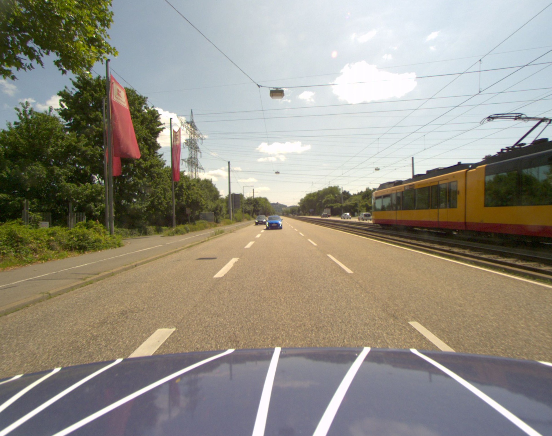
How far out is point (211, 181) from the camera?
195 ft

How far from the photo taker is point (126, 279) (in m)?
7.39

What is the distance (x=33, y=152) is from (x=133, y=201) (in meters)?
7.25

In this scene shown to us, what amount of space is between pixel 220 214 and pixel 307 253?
1116 inches

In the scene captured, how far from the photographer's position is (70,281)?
22.8ft

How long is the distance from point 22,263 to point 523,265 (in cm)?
1581

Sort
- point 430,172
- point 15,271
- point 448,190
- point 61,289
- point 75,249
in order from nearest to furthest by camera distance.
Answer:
point 61,289 < point 15,271 < point 75,249 < point 448,190 < point 430,172

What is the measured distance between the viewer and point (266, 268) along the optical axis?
813cm

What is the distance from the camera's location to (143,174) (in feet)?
80.3

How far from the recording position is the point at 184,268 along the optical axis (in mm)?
8722

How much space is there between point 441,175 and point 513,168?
15.0ft

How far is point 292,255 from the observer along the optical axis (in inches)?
412

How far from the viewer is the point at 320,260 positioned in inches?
359

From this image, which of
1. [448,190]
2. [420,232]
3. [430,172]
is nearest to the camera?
[448,190]

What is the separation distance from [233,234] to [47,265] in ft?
48.4

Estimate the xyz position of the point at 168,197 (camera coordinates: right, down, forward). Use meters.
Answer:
(-11.97, -2.24, 29.41)

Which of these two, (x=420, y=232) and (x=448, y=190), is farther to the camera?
(x=420, y=232)

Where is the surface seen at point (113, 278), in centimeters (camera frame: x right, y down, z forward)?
(-456, 168, 743)

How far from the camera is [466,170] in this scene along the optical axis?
40.2 feet

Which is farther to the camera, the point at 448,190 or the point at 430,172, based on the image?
the point at 430,172

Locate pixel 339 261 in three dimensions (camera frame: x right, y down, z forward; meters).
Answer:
(2.15, 1.46, 8.89)

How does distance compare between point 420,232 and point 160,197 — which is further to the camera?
point 160,197

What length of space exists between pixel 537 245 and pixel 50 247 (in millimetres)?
18112
